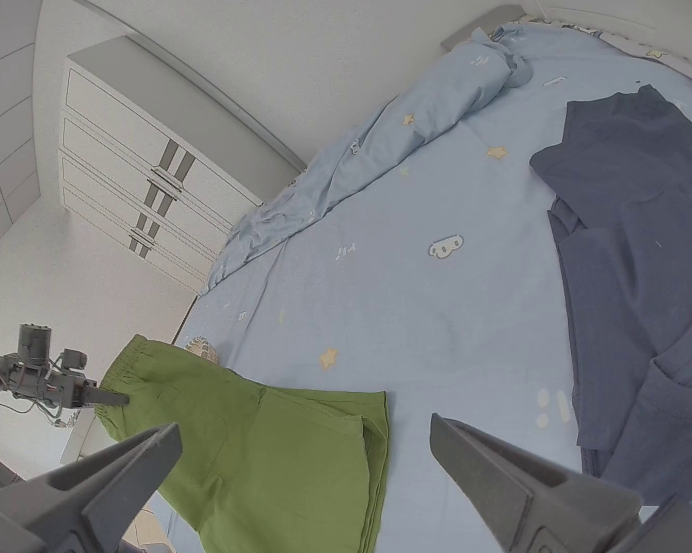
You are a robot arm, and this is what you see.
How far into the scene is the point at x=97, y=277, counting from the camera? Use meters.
Its depth is about 2.260 m.
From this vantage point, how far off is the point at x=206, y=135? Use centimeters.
Around 133.2 cm.
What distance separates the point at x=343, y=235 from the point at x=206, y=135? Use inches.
~51.1 in
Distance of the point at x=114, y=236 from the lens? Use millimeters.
It's roughly 1946 mm from the lens.
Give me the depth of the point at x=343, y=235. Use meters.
About 0.610 m from the camera.
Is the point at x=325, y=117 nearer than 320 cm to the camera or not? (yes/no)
Yes
